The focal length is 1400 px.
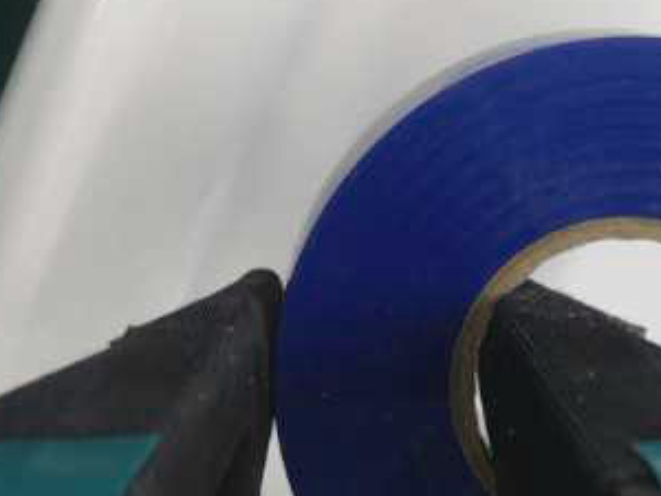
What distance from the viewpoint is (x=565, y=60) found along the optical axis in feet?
0.478

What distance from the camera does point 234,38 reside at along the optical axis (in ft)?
0.688

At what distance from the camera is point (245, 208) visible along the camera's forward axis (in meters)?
0.217

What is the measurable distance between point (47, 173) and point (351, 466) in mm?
62

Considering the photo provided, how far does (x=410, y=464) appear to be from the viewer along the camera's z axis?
0.493ft

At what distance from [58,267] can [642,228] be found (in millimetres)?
84

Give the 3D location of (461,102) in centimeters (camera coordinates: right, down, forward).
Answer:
(1.4, -1.5, 14.6)

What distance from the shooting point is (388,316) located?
14.8cm

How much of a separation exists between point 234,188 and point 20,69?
45 millimetres

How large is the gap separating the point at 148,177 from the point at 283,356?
6.4cm

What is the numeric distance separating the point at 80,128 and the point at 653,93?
0.077 m

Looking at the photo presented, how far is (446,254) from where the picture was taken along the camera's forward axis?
148 mm

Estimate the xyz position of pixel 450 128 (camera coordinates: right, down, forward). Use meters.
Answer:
(0.013, -0.012, 0.146)

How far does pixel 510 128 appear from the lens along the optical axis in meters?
0.146

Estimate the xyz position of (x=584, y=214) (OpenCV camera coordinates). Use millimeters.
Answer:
(27, -3, 148)

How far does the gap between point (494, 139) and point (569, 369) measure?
4.3 cm

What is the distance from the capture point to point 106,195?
0.197 metres

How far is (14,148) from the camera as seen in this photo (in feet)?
0.599
